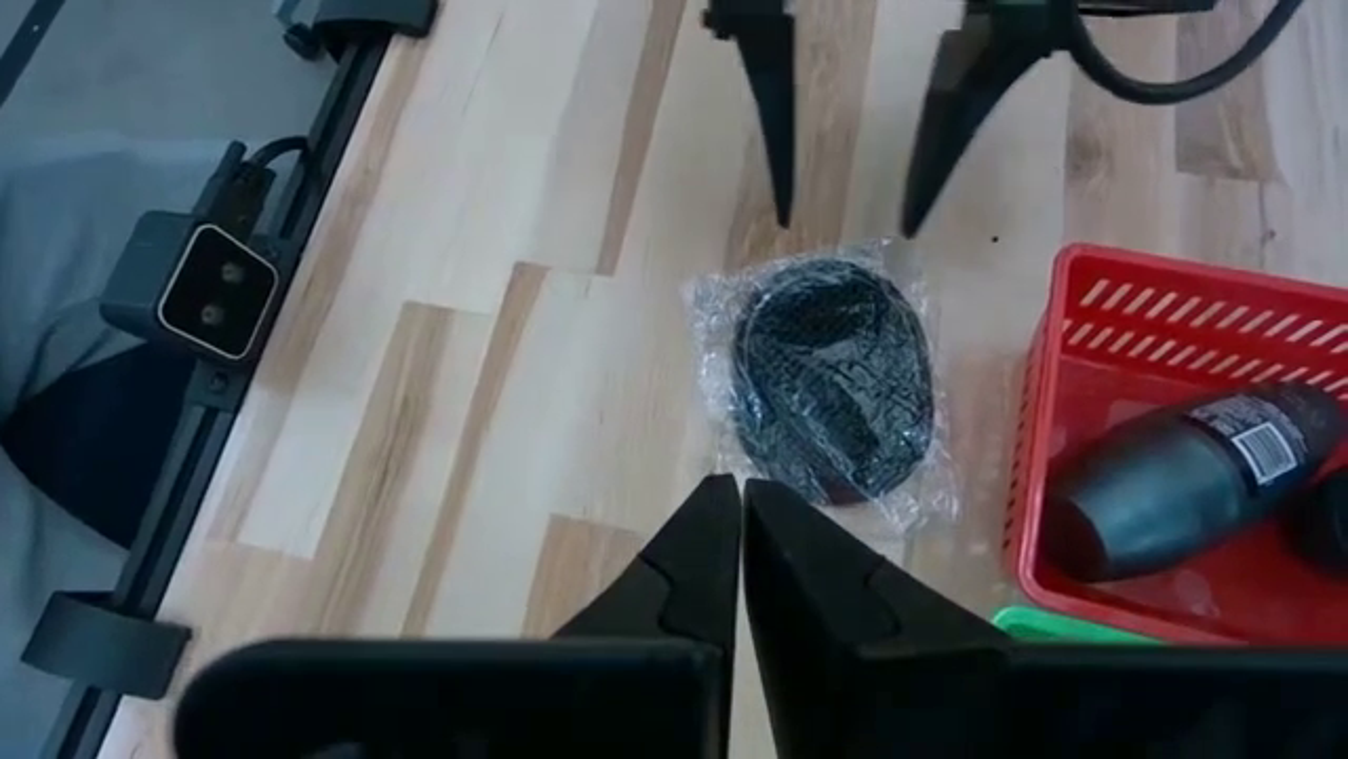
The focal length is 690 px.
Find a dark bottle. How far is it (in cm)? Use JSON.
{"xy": [1180, 496], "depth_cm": 20.4}
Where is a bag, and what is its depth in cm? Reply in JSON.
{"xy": [830, 380], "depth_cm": 25.7}
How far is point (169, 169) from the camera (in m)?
0.634
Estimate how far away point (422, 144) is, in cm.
31.8
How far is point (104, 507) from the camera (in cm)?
61.8
